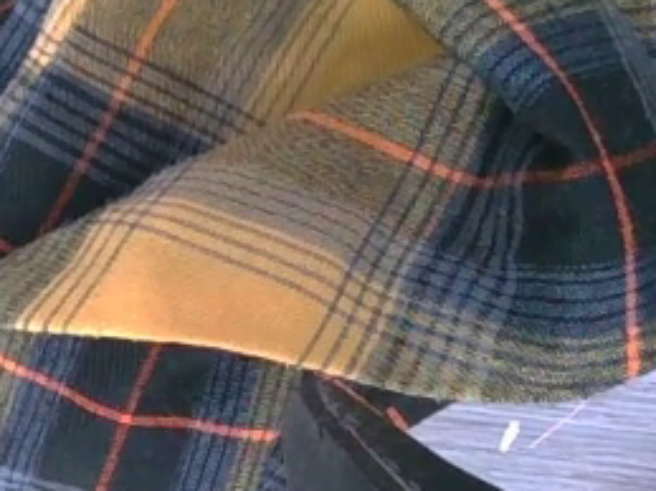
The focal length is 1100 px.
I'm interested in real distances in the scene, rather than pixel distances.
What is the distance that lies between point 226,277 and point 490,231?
44 millimetres

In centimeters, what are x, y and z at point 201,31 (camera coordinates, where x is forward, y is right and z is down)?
(22.4, -2.6, -4.4)

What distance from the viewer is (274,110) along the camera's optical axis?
233 mm

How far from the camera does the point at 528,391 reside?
0.184 metres

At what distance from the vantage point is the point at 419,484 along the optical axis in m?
0.104

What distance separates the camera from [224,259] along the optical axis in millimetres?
183

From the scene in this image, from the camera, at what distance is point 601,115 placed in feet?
0.575

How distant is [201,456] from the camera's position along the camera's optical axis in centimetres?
22.8

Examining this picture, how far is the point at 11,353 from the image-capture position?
22.1cm

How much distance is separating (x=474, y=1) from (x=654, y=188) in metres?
0.040

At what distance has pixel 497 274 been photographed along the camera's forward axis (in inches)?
7.34

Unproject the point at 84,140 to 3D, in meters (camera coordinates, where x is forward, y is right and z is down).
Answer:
(0.226, -0.051, -0.022)

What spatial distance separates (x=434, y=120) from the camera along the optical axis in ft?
0.645

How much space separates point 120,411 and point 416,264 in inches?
2.96

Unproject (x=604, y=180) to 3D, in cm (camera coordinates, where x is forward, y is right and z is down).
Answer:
(17.8, 4.0, -1.0)
